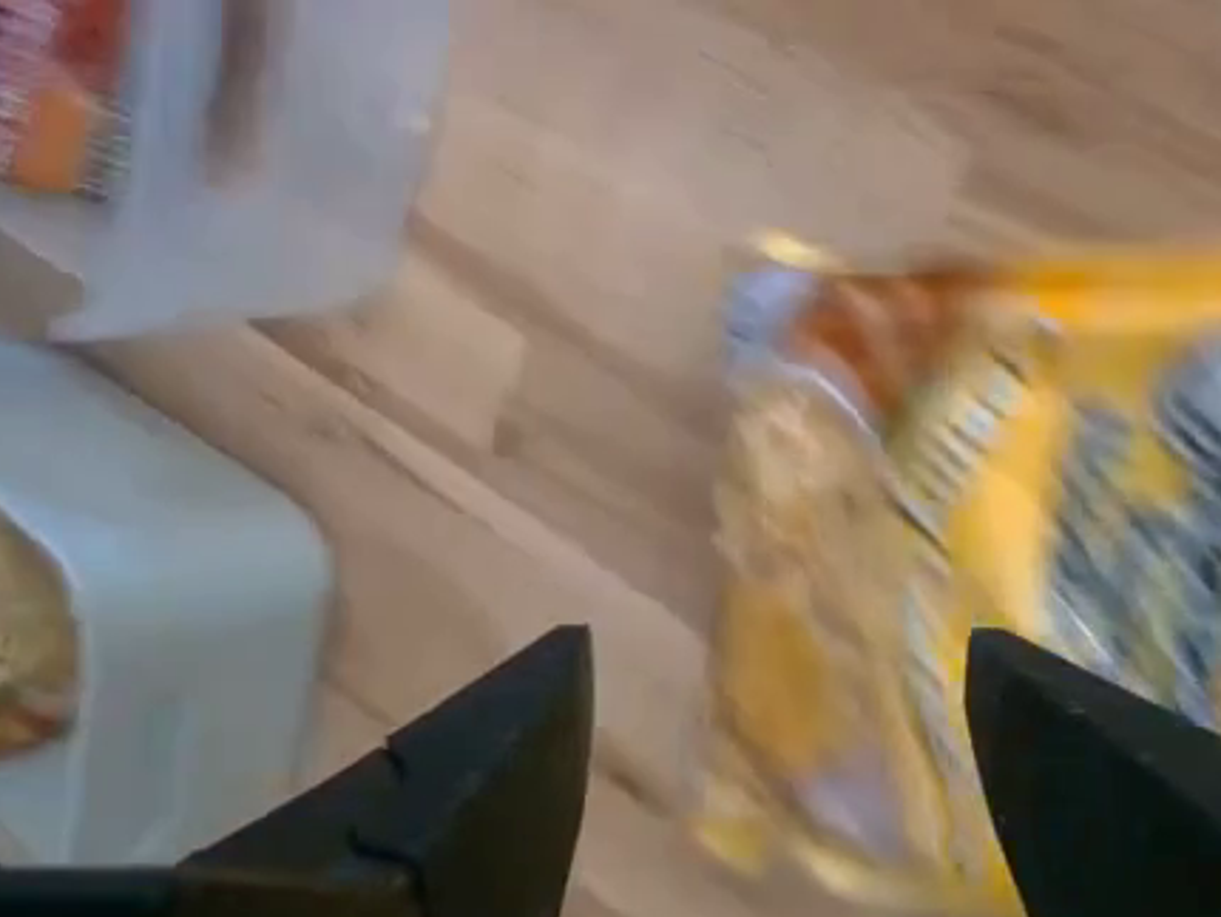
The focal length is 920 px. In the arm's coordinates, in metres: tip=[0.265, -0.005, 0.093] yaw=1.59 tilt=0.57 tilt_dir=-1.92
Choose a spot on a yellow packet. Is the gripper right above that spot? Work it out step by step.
Yellow packet: at (1046, 555)
Going straight down, the gripper lands at: (931, 568)
Gap right in the picture ≈ 0.018 m
Gap up in the picture ≈ 0.003 m
Picture right, in the arm's axes = (cos(yaw), sin(yaw)) = (cos(1.59), sin(1.59)) = (-0.019, 1.000)
Picture up, in the arm's axes = (-sin(yaw), cos(yaw)) = (-1.000, -0.019)
Move = gap right × picture right + gap up × picture up = 0.018 × (-0.019, 1.000) + 0.003 × (-1.000, -0.019) = (-0.003, 0.018) m
Goal = tip + move = (0.265, -0.005) + (-0.003, 0.018) = (0.262, 0.013) m
Length of the move = √((-0.003)² + 0.018²) = 0.018 m
Lined up (within 0.02 m)? 0.018 < 0.02, so yes
